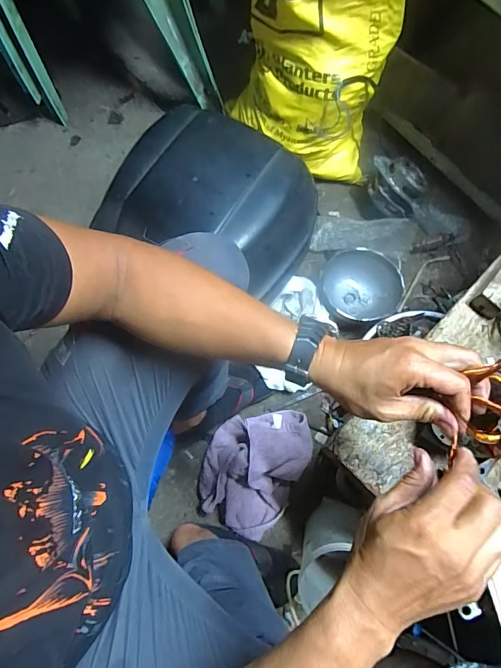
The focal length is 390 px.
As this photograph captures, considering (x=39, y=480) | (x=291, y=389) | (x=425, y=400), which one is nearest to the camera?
(x=39, y=480)

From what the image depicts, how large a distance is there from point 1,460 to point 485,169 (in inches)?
42.21

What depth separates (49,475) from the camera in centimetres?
28.9

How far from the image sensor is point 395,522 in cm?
30.0

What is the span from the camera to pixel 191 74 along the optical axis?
977 mm

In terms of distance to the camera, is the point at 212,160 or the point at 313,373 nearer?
the point at 313,373

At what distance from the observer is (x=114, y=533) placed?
1.368 feet

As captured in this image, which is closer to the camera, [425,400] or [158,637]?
[425,400]

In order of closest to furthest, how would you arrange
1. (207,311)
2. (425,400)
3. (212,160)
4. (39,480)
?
(39,480) < (425,400) < (207,311) < (212,160)

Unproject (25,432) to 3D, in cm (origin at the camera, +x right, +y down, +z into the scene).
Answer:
(-16.0, 7.1, 27.9)

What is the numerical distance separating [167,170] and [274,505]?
2.204ft

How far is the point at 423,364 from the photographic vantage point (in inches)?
12.72

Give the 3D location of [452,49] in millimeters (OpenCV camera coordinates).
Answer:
(400, -564, 772)

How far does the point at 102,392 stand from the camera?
49.4 cm

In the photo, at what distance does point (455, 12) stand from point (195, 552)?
1.08 m

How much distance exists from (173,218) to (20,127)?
813 mm

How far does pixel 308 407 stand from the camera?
87.1 centimetres

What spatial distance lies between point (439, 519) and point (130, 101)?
1276 mm

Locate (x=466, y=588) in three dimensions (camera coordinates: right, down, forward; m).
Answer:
(0.158, 0.187, 0.286)

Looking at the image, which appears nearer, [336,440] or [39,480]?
[39,480]

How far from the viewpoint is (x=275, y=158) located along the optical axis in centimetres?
68.8

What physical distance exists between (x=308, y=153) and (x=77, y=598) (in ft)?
3.05

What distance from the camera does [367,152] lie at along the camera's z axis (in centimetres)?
106.4
